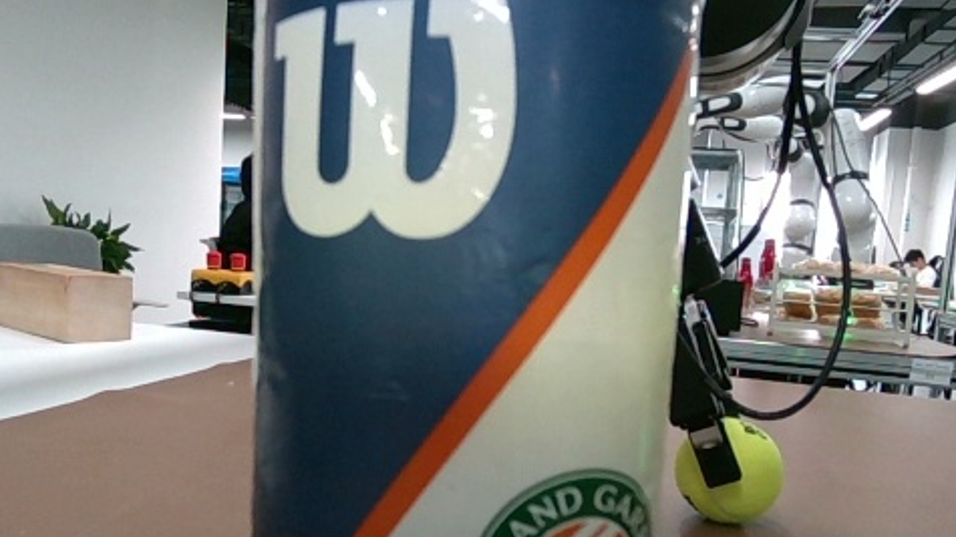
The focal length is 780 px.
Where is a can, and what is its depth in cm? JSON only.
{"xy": [459, 340], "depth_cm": 9.6}
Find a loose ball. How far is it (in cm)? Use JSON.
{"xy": [757, 477], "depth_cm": 47.2}
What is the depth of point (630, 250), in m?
0.101
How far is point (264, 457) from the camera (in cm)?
11.0
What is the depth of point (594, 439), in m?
0.101
